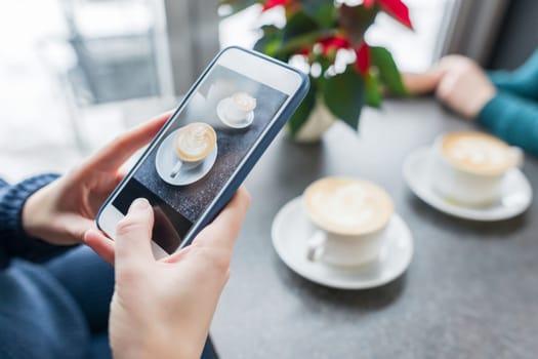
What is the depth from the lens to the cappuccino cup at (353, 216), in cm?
45.1
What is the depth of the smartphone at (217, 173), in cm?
35.4
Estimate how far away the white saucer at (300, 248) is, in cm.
48.0
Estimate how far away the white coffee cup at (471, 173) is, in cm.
55.4
